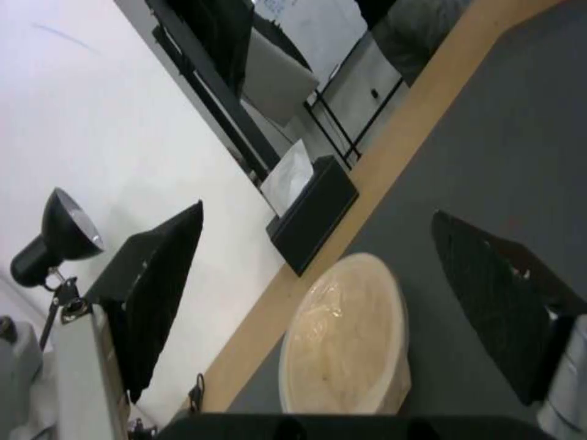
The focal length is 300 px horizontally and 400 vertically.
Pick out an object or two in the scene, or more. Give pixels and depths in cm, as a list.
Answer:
- bowl [345, 337]: 35.2 cm

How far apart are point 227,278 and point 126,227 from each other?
0.265 metres

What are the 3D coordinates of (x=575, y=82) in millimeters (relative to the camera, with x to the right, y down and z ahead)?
(341, -128, 355)

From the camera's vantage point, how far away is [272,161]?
0.918 meters

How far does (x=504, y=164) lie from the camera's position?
36.2 centimetres

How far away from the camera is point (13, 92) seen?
658 mm

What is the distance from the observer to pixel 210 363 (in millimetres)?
785

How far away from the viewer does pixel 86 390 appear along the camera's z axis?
60mm

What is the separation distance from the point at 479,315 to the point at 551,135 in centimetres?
34.6

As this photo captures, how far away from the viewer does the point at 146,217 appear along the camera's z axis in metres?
0.732

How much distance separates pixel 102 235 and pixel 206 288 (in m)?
0.268

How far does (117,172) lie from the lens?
0.712 m

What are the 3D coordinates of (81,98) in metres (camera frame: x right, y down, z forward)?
(-0.495, -0.219, 0.684)

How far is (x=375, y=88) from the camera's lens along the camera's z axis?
3.009 metres

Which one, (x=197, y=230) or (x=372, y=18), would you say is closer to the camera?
(x=197, y=230)

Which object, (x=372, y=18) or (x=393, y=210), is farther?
(x=372, y=18)

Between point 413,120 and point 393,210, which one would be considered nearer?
point 393,210

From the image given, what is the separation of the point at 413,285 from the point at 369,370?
104 millimetres
